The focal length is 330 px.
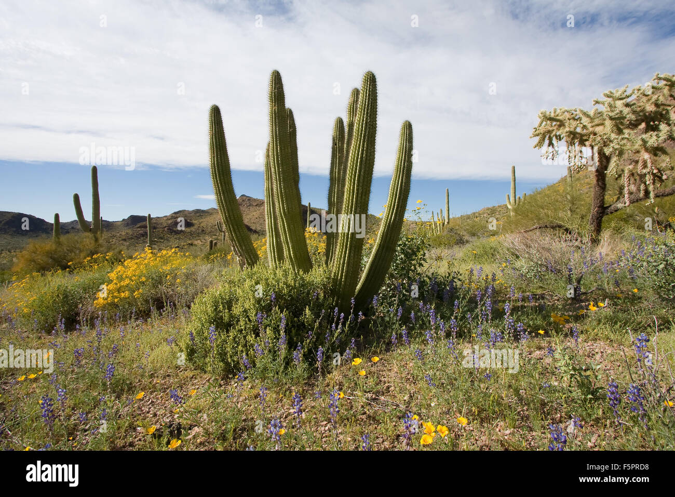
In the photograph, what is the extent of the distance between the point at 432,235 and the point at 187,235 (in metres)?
24.7

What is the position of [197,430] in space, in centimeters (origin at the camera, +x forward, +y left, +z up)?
(236, 102, -132)

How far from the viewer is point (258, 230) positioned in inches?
1168

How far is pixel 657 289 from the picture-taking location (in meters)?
3.76

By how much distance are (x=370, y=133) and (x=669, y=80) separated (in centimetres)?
703

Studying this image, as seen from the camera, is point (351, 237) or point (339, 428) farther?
point (351, 237)

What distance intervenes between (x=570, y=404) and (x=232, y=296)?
124 inches

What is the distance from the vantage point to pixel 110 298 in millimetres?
5715

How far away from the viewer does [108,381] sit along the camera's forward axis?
2613 mm

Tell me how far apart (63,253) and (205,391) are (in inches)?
494

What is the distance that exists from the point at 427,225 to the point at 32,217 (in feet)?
146

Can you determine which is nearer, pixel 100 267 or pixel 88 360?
pixel 88 360

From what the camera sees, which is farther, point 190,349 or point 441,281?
point 441,281

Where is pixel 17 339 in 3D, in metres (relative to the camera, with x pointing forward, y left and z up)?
(4.58, 4.51, -1.28)

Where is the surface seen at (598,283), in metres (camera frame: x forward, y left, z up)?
(4.55, -3.65, -0.48)

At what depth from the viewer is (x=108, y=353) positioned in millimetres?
3414

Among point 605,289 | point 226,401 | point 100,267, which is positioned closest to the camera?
point 226,401

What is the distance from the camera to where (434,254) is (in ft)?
29.2

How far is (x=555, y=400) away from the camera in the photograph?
7.52 feet

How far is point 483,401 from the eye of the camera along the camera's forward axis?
2.30m

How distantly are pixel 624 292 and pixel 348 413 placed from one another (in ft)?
13.7

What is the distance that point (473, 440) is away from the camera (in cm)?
207

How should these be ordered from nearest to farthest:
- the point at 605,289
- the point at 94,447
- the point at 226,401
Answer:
the point at 94,447
the point at 226,401
the point at 605,289
